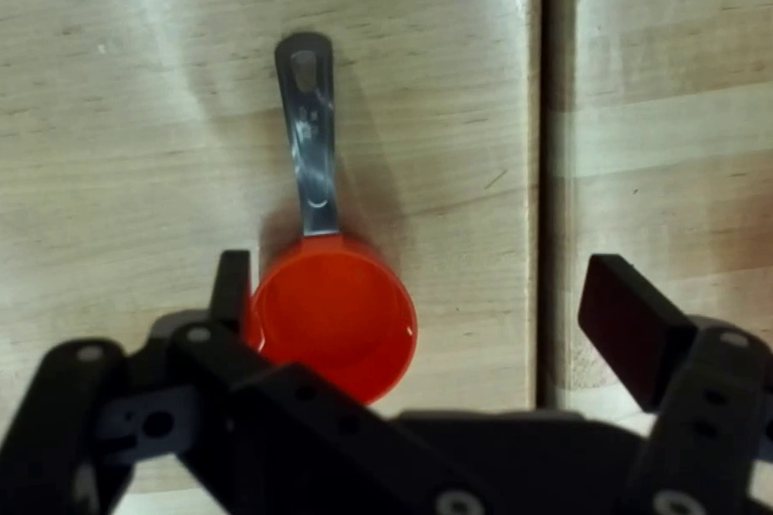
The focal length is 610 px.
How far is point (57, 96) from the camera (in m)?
0.225
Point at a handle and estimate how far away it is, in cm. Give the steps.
Pixel: (305, 48)
Edges: (303, 33), (310, 235)
Apparent size = √((310 - 303)² + (235 - 33)²) = 202 px
True size ≈ 7.1 cm
Depth = focal length · true size / apparent size = 610 · 7.1 / 202 = 21.4 cm
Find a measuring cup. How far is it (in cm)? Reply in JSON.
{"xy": [331, 308], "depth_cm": 24.1}
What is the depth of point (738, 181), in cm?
23.6
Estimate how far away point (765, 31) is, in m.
0.214
